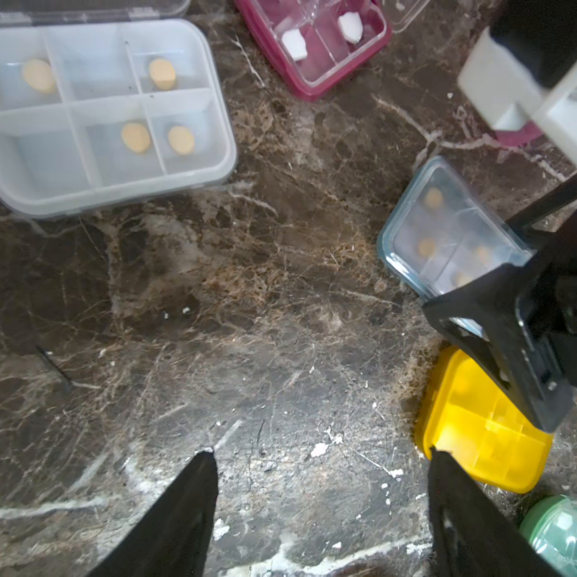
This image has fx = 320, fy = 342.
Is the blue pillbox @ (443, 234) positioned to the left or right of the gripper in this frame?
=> Right
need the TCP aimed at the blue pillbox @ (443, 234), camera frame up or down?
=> Up
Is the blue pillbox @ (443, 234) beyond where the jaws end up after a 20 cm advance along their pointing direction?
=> No
